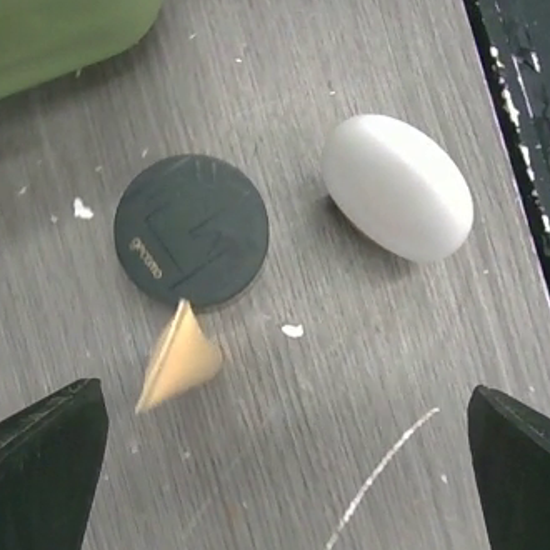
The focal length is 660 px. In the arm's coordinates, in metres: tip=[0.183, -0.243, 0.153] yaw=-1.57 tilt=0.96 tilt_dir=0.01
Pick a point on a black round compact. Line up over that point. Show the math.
Black round compact: pixel (190, 230)
Spot straight below the gripper: (288, 387)
Error right in the picture ~ -0.039 m
Error up in the picture ~ 0.062 m
Picture right, in the arm's axes = (cos(yaw), sin(yaw)) = (cos(-1.57), sin(-1.57)) = (0.001, -1.000)
Picture up, in the arm's axes = (-sin(yaw), cos(yaw)) = (1.000, 0.001)
Move = error right * picture right + error up * picture up = -0.039 * (0.001, -1.000) + 0.062 * (1.000, 0.001) = (0.062, 0.039) m
New position = tip + move = (0.183, -0.243) + (0.062, 0.039) = (0.245, -0.204) m
Distance to move = sqrt(0.062**2 + 0.039**2) = 0.073 m
Already lined up (within 0.02 m)? 0.073 >= 0.02, so no
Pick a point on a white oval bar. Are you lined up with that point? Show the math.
White oval bar: pixel (395, 189)
Spot straight below the gripper: (288, 387)
Error right in the picture ~ 0.035 m
Error up in the picture ~ 0.066 m
Picture right, in the arm's axes = (cos(yaw), sin(yaw)) = (cos(-1.57), sin(-1.57)) = (0.001, -1.000)
Picture up, in the arm's axes = (-sin(yaw), cos(yaw)) = (1.000, 0.001)
Move = error right * picture right + error up * picture up = 0.035 * (0.001, -1.000) + 0.066 * (1.000, 0.001) = (0.066, -0.035) m
New position = tip + move = (0.183, -0.243) + (0.066, -0.035) = (0.249, -0.278) m
Distance to move = sqrt(0.066**2 + (-0.035)**2) = 0.075 m
Lined up (within 0.02 m)? 0.075 >= 0.02, so no
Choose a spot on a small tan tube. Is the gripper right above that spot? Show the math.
Small tan tube: pixel (180, 357)
Spot straight below the gripper: (288, 387)
Error right in the picture ~ -0.028 m
Error up in the picture ~ 0.009 m
Picture right, in the arm's axes = (cos(yaw), sin(yaw)) = (cos(-1.57), sin(-1.57)) = (0.001, -1.000)
Picture up, in the arm's axes = (-sin(yaw), cos(yaw)) = (1.000, 0.001)
Move = error right * picture right + error up * picture up = -0.028 * (0.001, -1.000) + 0.009 * (1.000, 0.001) = (0.009, 0.028) m
New position = tip + move = (0.183, -0.243) + (0.009, 0.028) = (0.192, -0.215) m
Distance to move = sqrt(0.009**2 + 0.028**2) = 0.029 m
Lined up (within 0.02 m)? 0.029 >= 0.02, so no
